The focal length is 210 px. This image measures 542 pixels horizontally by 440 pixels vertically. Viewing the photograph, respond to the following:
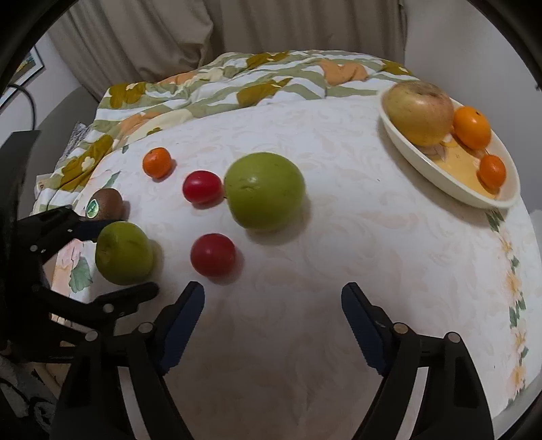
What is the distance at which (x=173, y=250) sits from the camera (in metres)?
0.163

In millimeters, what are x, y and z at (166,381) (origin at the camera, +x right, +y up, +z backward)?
(-80, -115, -112)

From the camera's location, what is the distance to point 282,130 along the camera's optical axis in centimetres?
20.8

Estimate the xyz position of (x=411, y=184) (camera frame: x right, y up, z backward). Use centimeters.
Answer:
(12.6, 4.2, -15.3)

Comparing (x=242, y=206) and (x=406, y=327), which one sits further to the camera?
(x=242, y=206)

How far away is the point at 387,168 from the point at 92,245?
339 millimetres

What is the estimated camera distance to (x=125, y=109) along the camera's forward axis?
2.251 ft

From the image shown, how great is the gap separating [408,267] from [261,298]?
106 mm

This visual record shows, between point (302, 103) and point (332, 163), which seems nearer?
point (332, 163)

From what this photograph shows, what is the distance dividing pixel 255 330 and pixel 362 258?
3.44 inches

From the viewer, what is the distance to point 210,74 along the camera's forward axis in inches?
29.62

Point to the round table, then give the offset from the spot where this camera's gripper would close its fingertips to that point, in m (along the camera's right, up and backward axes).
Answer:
(339,271), offset (0.044, 0.010, -0.004)

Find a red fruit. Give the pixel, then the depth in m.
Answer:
(212, 255), 0.128 m

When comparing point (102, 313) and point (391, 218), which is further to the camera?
point (391, 218)

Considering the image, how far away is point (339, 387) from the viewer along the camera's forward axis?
0.319ft

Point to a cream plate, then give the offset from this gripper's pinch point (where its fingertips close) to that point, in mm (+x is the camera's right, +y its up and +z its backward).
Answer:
(422, 158), offset (116, 93, 7)

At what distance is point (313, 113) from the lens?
8.53 inches

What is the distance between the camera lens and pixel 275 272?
14.0 cm

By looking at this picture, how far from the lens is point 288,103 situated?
0.236 meters

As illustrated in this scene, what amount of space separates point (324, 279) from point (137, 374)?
119 millimetres

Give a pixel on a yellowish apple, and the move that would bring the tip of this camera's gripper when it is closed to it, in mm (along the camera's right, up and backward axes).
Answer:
[420,113], offset (125, 136, 9)
